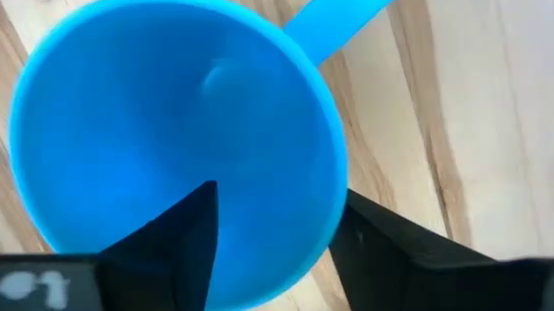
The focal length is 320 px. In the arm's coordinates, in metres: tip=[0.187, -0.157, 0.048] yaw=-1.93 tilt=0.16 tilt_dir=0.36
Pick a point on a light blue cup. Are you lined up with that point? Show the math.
Light blue cup: at (174, 96)
Where the gripper would land: (273, 191)
Offset right in the picture: about -0.046 m
Offset up in the picture: about 0.030 m
Picture right, in the arm's axes = (cos(yaw), sin(yaw)) = (cos(-1.93), sin(-1.93)) = (-0.352, -0.936)
Picture up, in the arm's axes = (-sin(yaw), cos(yaw)) = (0.936, -0.352)
Move = offset right * picture right + offset up * picture up = -0.046 * (-0.352, -0.936) + 0.030 * (0.936, -0.352) = (0.044, 0.032) m
Goal = tip + move = (0.187, -0.157) + (0.044, 0.032) = (0.231, -0.125) m
Length of the move = sqrt(0.044^2 + 0.032^2) = 0.054 m
Lined up (within 0.02 m)? 0.054 >= 0.02, so no
